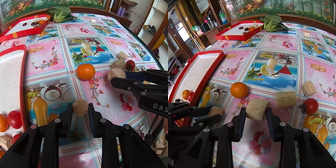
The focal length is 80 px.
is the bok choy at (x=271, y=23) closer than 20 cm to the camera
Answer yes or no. no
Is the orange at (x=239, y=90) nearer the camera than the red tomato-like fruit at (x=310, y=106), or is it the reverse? the red tomato-like fruit
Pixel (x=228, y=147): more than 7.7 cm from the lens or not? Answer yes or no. no
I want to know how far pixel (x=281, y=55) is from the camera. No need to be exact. 21 cm
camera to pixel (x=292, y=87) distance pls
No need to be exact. 15 cm
